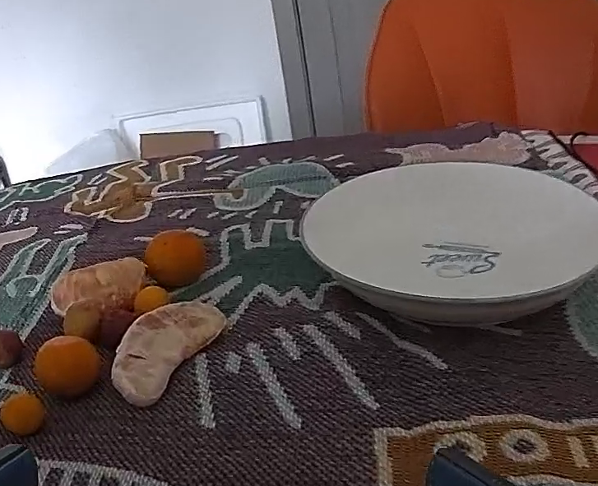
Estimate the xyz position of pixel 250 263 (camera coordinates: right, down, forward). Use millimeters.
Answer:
(-34, 15, 437)

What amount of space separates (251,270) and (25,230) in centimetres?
27.5

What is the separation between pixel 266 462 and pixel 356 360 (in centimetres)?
8.0

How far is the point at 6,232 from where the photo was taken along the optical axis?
57.1 centimetres

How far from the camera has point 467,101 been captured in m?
0.891

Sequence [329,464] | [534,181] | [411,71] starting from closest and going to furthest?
1. [329,464]
2. [534,181]
3. [411,71]

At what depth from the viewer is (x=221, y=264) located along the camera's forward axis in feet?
1.465

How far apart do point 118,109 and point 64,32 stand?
12.43 inches

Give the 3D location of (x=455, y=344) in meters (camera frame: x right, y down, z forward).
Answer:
(0.087, 0.054, 0.329)

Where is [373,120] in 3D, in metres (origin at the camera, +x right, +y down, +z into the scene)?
(0.105, -0.172, 0.849)

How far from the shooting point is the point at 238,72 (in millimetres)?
1844

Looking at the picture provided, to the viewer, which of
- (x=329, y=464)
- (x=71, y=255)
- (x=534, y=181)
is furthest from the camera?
(x=71, y=255)

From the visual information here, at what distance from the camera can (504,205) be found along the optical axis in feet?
1.441

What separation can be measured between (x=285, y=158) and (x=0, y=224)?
0.312 metres

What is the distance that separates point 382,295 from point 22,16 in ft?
6.170

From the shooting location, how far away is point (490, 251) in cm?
40.9

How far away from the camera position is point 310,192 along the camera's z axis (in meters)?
0.549

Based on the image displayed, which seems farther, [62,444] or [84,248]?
[84,248]

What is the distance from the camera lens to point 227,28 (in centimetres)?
178.2

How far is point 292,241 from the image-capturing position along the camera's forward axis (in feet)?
1.511

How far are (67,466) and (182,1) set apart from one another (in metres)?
1.722

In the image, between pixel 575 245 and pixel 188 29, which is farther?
pixel 188 29
